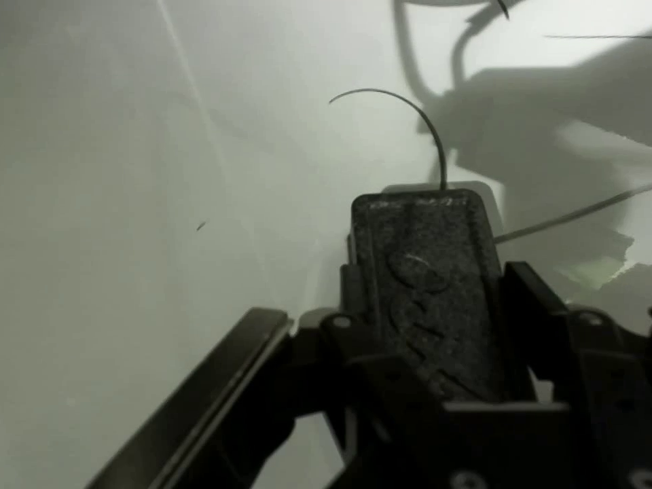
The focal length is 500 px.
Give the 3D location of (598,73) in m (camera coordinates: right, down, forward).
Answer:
(0.150, -0.095, 0.267)

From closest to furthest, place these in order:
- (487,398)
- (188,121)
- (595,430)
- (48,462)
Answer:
(595,430), (487,398), (48,462), (188,121)

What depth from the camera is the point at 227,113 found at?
29.6 centimetres

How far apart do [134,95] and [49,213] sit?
9.1 cm

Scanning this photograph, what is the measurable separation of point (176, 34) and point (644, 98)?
292 millimetres

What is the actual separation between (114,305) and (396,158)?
156mm

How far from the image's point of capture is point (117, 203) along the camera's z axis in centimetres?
27.5

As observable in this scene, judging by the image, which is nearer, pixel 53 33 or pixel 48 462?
pixel 48 462

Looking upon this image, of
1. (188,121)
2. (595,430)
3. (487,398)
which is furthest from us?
(188,121)

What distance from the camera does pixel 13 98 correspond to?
1.093 feet

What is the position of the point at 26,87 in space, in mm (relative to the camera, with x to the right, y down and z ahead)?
(-197, -103, 338)

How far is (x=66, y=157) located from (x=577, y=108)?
0.287 meters

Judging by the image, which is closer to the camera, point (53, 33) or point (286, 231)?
point (286, 231)

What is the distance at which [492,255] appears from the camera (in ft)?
0.527

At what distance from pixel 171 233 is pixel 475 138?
16.3 cm

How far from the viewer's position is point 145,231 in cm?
26.2

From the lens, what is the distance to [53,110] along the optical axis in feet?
1.056

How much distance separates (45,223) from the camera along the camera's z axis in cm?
27.6

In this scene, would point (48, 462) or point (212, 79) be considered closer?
point (48, 462)

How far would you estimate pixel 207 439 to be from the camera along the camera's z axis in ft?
0.278

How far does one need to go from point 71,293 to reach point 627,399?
24.3 cm

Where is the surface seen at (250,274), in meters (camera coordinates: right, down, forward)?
(-0.036, 0.014, 0.237)

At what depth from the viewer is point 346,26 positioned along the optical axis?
325mm
